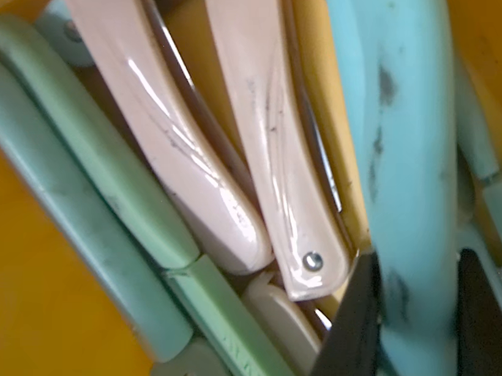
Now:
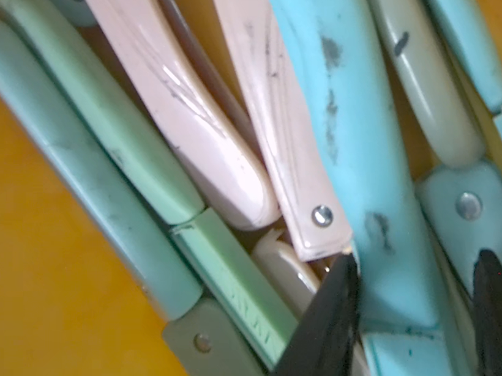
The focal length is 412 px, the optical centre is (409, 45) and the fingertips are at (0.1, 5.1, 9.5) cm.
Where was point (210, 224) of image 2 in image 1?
[205, 270]
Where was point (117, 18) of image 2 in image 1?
[119, 68]
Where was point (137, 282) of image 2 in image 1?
[128, 324]
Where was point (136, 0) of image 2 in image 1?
[140, 51]
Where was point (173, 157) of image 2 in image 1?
[170, 204]
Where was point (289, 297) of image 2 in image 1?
[278, 338]
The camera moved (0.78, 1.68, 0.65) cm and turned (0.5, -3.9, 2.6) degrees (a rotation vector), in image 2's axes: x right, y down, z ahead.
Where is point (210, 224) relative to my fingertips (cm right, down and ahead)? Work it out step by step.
Same point in image 1: (205, 270)
Lens distortion: small
With the camera's turn undone = (205, 270) rotated by (-0.5, 3.9, -2.6) degrees = (248, 276)
Shift in y = 276 − 224 = 52 px
Pixels from centre = 276 − 45 = 231 px
Depth = (focal length × move down − pixels from centre × move ahead) / shift = (412 × 1.68 − 231 × 0.65) / 52 = (692.16 − 150.15) / 52 = 542.01 / 52 = 10.4 cm
Right of the camera ≈ -5.0 cm
Down from the camera ≈ 4.2 cm
From the fingertips = (right, down, depth) − fingertips = (-5.0, 4.2, 10.4) − (0.1, 5.1, 9.5) = (-5.1, -0.9, 0.9) cm
Between the fingers? no
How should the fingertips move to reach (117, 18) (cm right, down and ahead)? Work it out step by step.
Same point in image 1: (119, 68)
Lens distortion: small
With the camera's turn undone = (119, 68) rotated by (-0.5, 3.9, -2.6) degrees = (160, 82)
Shift in y = 82 − 18 = 64 px
Pixels from centre = 82 − 45 = 37 px
Depth = (focal length × move down − pixels from centre × move ahead) / shift = (412 × 1.68 − 37 × 0.65) / 64 = (692.16 − 24.05) / 64 = 668.11 / 64 = 10.4 cm
Right of the camera = (x − centre x) × depth / focal length = (117 − 409) × 10.4 / 412 = -7.4 cm
Down from the camera = (y − centre y) × depth / focal length = (18 − 45) × 10.4 / 412 = -0.7 cm
From the fingertips = (right, down, depth) − fingertips = (-7.4, -0.7, 10.4) − (0.1, 5.1, 9.5) = (-7.5, -5.8, 0.9) cm
Between the fingers? no
